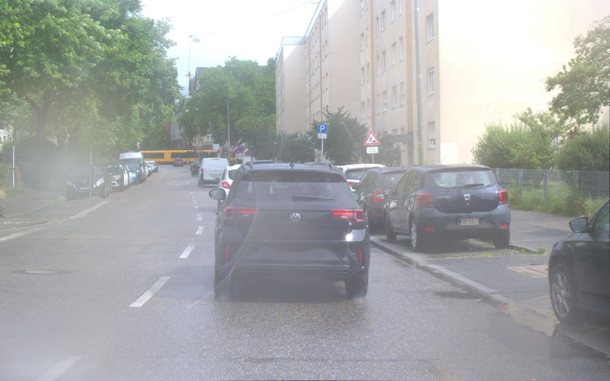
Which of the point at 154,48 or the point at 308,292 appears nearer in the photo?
the point at 308,292

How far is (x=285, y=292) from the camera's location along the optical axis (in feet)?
37.8

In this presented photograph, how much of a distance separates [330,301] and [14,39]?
83.5 feet

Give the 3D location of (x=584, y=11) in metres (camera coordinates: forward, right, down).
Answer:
(53.82, 13.91, -8.62)

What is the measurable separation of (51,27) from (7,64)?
227cm

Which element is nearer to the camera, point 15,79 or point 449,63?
point 15,79

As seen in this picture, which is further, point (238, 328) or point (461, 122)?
point (461, 122)

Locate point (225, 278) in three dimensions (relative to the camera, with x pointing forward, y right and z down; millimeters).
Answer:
(11568, -828, 976)

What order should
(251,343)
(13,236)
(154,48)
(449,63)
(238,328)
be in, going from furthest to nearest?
(154,48), (449,63), (13,236), (238,328), (251,343)

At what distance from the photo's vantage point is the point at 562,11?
177 ft

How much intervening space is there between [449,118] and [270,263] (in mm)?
43199

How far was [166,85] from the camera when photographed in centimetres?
6047

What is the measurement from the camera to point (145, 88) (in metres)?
59.2

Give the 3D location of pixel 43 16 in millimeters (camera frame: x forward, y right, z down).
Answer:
(36043, -8581, -5611)

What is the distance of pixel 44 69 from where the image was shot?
1372 inches

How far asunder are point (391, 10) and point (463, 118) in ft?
78.2

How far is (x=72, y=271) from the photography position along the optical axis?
49.4ft

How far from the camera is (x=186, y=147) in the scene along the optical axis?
1161 centimetres

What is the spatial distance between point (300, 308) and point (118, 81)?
160ft

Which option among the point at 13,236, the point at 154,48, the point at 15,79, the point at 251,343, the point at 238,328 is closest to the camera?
the point at 251,343

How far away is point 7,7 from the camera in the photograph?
1360 inches

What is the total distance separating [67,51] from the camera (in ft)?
115

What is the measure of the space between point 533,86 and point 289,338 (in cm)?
4612
